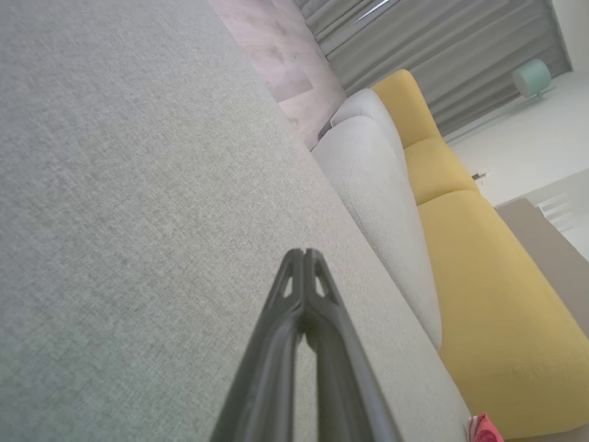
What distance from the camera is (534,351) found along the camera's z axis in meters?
0.69

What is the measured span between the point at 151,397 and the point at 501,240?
4.225 ft

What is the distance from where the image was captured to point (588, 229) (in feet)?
5.11

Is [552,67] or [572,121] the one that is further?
[552,67]

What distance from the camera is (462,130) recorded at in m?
3.27

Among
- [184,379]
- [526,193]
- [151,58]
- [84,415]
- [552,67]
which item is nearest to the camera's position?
[84,415]

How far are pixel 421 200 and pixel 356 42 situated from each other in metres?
2.33

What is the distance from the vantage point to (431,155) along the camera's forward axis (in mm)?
2203

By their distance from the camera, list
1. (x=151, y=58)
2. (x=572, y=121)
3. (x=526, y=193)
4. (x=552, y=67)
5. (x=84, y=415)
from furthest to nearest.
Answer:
(x=552, y=67)
(x=572, y=121)
(x=526, y=193)
(x=151, y=58)
(x=84, y=415)

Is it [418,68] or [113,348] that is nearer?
[113,348]

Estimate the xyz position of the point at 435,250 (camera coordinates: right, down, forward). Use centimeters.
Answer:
(59.6, 12.3, 124.4)

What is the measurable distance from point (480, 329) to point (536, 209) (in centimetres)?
116.9

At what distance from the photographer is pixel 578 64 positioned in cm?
278.3

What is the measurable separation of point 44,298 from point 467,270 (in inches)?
46.54

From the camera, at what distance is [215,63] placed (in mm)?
293

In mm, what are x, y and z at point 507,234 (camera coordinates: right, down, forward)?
(842, 54, 1148)

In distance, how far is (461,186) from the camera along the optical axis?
162.9 cm

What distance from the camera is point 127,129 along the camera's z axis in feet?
0.55

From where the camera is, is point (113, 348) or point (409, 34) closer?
point (113, 348)

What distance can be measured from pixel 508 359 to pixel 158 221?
2.945ft

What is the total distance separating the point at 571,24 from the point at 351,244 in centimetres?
388.0

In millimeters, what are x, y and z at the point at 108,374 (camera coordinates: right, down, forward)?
(-74, 61, 116)

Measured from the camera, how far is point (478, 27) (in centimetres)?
290.7
